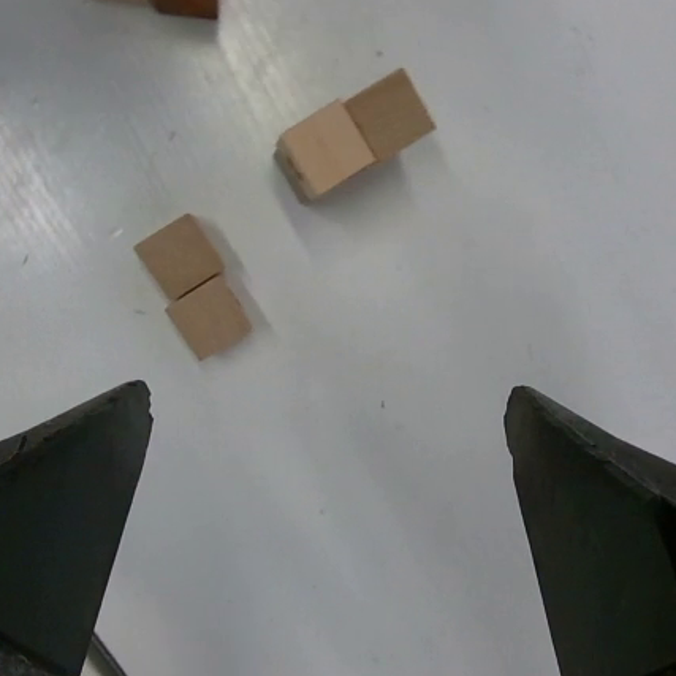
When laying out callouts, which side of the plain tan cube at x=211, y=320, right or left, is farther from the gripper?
left
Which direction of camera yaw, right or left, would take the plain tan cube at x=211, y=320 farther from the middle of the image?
right
